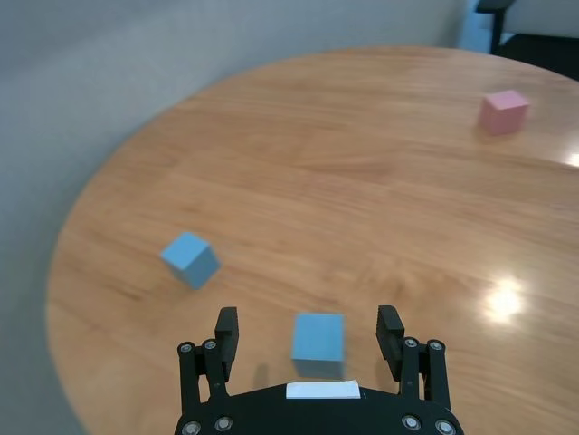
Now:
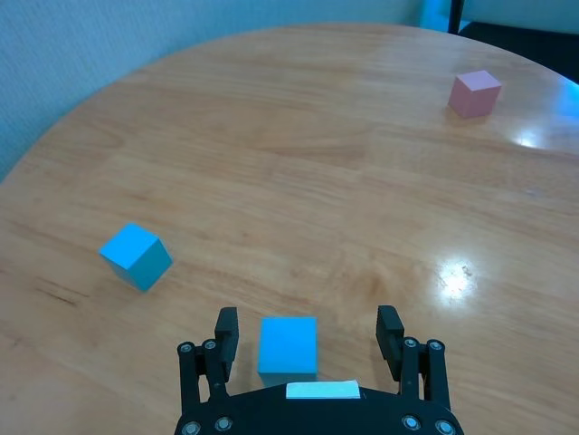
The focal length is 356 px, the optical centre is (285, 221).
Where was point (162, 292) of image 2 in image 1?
[210, 291]
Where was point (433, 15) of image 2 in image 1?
[475, 30]
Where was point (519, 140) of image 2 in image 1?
[549, 156]
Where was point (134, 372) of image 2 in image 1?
hidden
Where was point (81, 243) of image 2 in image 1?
[143, 248]
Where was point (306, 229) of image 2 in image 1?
[337, 239]
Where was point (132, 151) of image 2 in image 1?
[185, 169]
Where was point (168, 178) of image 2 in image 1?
[216, 192]
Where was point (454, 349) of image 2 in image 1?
[473, 350]
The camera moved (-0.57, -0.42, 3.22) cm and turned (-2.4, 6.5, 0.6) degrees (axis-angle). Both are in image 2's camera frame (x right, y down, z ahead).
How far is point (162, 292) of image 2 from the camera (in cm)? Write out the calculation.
Same point in image 1: (210, 291)
Lens distortion: small
With the camera's turn undone = (210, 291) rotated by (2.4, -6.5, -0.6) degrees = (168, 279)
Parallax in y = 279 - 292 = -13 px
Pixels from centre = 279 - 221 = 58 px
Depth = (focal length * move down - pixels from centre * move ahead) / parallax = (356 * (-0.42) - 58 * 3.22) / (-13) = (-149.52 - 186.76) / (-13) = -336.28 / (-13) = 25.9 cm
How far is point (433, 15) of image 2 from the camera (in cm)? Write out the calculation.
Same point in image 1: (475, 30)
Lens distortion: small
With the camera's turn undone = (475, 30) rotated by (2.4, -6.5, -0.6) degrees = (428, 19)
Parallax in x = 428 - 433 = -5 px, too small to triangulate
Depth ≈ 121.9 cm
